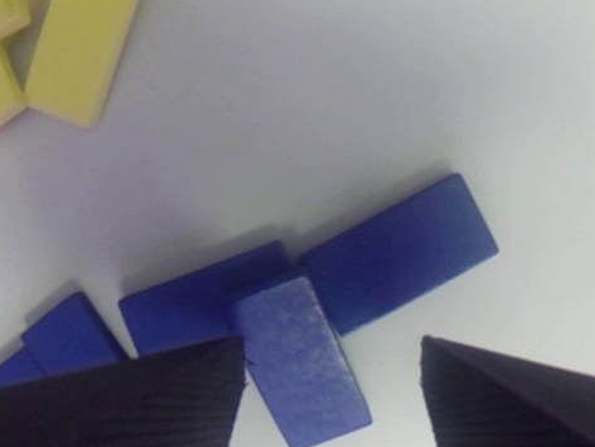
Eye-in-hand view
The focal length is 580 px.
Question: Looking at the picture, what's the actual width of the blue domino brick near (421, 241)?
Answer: 0.8 inches

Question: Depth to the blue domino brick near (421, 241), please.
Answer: 5.2 inches

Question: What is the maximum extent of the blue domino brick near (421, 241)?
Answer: 1.6 inches

